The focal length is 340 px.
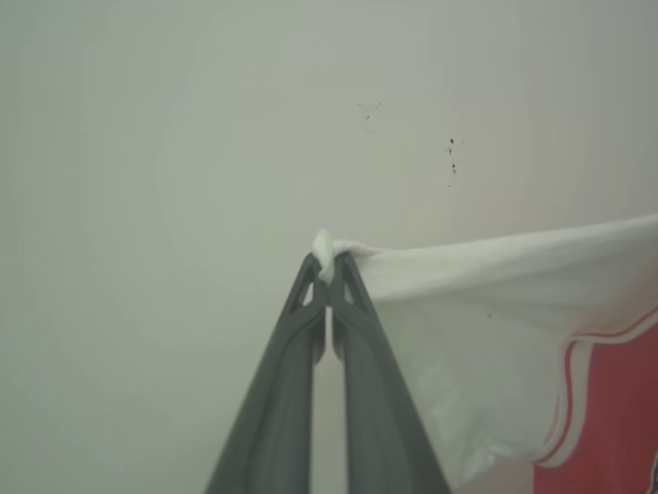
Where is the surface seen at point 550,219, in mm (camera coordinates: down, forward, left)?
(-30, 344, -235)

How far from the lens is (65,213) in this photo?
334 millimetres

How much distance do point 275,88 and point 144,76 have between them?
13.0cm

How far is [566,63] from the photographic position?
383 millimetres

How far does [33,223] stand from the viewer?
335 millimetres

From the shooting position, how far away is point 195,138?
1.079 ft

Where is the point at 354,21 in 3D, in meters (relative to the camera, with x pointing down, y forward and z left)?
(-0.248, 0.355, -0.027)

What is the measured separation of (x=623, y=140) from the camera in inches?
14.77

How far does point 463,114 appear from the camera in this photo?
375 millimetres

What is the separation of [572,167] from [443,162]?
0.499 ft

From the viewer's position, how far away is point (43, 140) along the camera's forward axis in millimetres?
326

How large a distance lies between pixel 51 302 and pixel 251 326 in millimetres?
206

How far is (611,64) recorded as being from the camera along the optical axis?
1.255 ft

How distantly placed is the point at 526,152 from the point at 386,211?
18.6 centimetres

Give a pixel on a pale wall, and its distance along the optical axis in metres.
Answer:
(109,138), 0.327 metres
